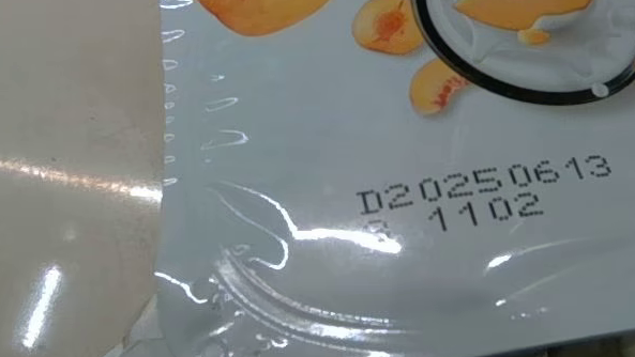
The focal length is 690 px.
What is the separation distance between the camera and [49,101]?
0.182m

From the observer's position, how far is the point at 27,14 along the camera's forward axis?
194 millimetres

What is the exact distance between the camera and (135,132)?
175 mm

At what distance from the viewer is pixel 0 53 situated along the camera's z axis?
0.625 ft

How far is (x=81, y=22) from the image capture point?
0.620 feet

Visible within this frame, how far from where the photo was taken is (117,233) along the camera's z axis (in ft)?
0.545
